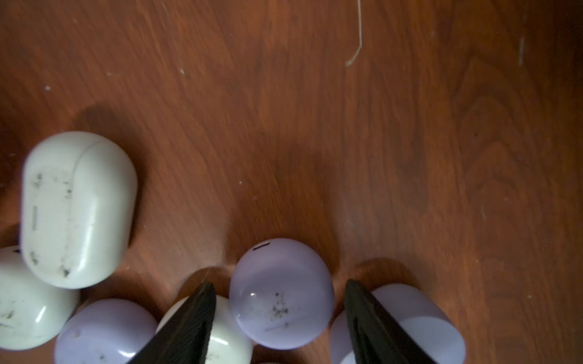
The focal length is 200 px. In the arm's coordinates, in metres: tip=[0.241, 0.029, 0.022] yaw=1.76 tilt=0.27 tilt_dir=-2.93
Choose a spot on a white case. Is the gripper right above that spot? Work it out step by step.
White case: at (221, 340)
Going straight down, the gripper lands at: (283, 295)
Offset right in the picture ≈ -0.028 m
Offset up in the picture ≈ -0.018 m
Picture right, in the arm's axes = (cos(yaw), sin(yaw)) = (cos(1.76), sin(1.76)) = (-0.188, 0.982)
Picture up, in the arm's axes = (-sin(yaw), cos(yaw)) = (-0.982, -0.188)
Move = offset right × picture right + offset up × picture up = -0.028 × (-0.188, 0.982) + (-0.018) × (-0.982, -0.188) = (0.023, -0.024) m
Target = tip + move = (0.241, 0.029) + (0.023, -0.024) = (0.264, 0.005) m
Distance to move = √(0.023² + (-0.024)²) = 0.033 m
Lined up (within 0.02 m)? 0.033 ≥ 0.02, so no
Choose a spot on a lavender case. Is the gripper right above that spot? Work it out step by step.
Lavender case: at (281, 296)
Going straight down, the gripper lands at: (283, 295)
Offset right in the picture ≈ -0.001 m
Offset up in the picture ≈ 0.006 m
Picture right, in the arm's axes = (cos(yaw), sin(yaw)) = (cos(1.76), sin(1.76)) = (-0.188, 0.982)
Picture up, in the arm's axes = (-sin(yaw), cos(yaw)) = (-0.982, -0.188)
Move = offset right × picture right + offset up × picture up = -0.001 × (-0.188, 0.982) + 0.006 × (-0.982, -0.188) = (-0.006, -0.002) m
Target = tip + move = (0.241, 0.029) + (-0.006, -0.002) = (0.235, 0.027) m
Distance to move = √((-0.006)² + (-0.002)²) = 0.006 m
Lined up (within 0.02 m)? 0.006 < 0.02, so yes
